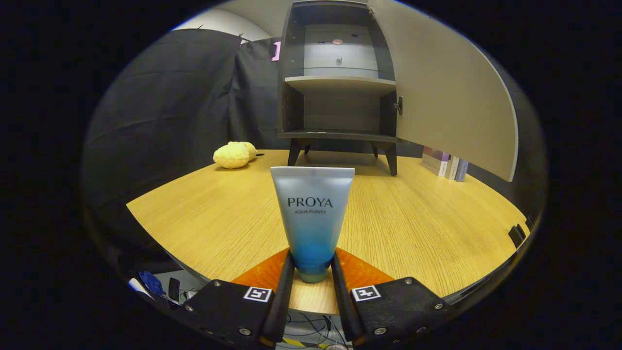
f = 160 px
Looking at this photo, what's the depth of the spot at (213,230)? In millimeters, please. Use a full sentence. The spot at (213,230) sits 194 millimeters from the camera.
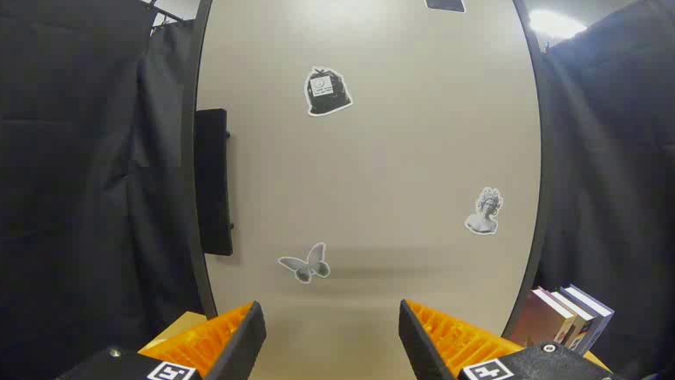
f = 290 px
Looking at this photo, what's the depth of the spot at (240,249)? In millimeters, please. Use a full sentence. The spot at (240,249) sits 271 millimeters from the camera.
